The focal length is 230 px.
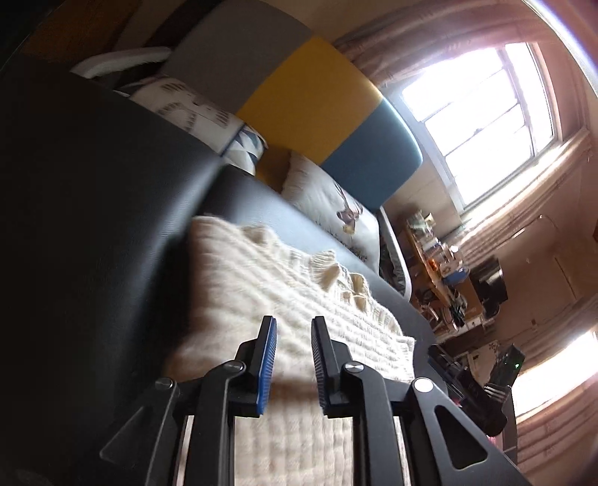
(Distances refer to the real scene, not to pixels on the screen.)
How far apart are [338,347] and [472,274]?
276.8cm

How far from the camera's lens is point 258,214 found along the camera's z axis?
32.7cm

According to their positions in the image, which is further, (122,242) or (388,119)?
(388,119)

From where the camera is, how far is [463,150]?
112.4 cm

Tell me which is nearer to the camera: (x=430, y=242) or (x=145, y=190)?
(x=145, y=190)

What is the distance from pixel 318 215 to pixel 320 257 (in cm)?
41.2

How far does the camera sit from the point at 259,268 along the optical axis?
213mm

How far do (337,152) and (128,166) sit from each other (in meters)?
0.82

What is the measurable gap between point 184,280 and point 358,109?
0.90 metres

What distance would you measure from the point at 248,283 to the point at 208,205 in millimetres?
134

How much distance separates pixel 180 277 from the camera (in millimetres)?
199

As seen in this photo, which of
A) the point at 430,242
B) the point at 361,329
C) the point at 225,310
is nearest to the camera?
the point at 225,310

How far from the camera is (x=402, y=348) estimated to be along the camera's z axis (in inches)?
15.28

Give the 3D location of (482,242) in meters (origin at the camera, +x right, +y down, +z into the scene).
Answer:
(1.474, -0.168, 1.355)

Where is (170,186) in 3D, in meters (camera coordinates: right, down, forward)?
(-0.145, -0.091, 0.234)

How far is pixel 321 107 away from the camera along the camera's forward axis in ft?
2.36

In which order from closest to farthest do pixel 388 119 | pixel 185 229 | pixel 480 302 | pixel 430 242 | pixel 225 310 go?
pixel 225 310 < pixel 185 229 < pixel 388 119 < pixel 430 242 < pixel 480 302

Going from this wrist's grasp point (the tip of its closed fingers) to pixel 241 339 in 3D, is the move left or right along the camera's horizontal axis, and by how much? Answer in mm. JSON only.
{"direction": "left", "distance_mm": 37}

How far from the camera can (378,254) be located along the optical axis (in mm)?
925

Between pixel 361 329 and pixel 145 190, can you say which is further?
pixel 361 329

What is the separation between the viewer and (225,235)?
20.4 centimetres

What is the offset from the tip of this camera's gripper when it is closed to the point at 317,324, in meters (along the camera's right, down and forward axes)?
(0.012, -0.004, -0.016)

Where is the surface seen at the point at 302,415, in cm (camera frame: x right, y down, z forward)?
(0.9, 13.9, 17.9)

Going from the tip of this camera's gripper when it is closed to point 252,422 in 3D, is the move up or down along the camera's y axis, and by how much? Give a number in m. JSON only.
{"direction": "down", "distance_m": 0.087}

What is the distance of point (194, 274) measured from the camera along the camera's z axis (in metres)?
0.17

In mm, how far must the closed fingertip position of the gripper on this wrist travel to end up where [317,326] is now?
22

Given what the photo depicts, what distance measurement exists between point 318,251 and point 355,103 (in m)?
0.72
